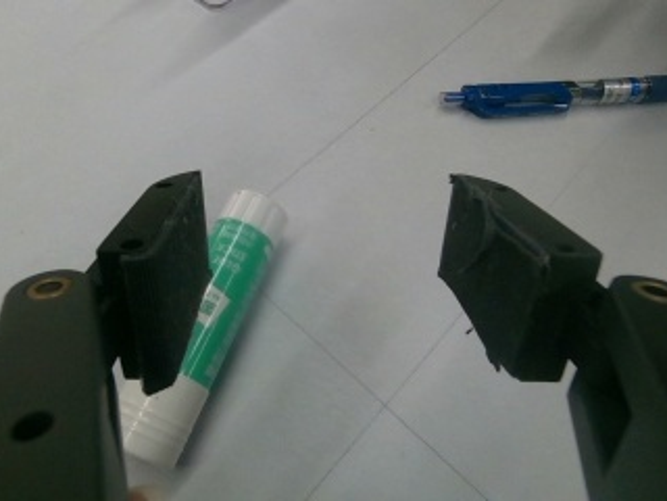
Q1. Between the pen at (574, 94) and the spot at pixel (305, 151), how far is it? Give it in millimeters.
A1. The distance is about 130 millimetres.

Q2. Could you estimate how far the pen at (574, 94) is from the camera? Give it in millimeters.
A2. Close to 222 millimetres.

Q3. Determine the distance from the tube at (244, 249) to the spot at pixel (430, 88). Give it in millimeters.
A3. 136 millimetres

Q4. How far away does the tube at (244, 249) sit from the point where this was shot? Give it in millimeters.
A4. It's 158 millimetres away.

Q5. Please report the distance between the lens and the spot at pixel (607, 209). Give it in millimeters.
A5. 201 millimetres from the camera.

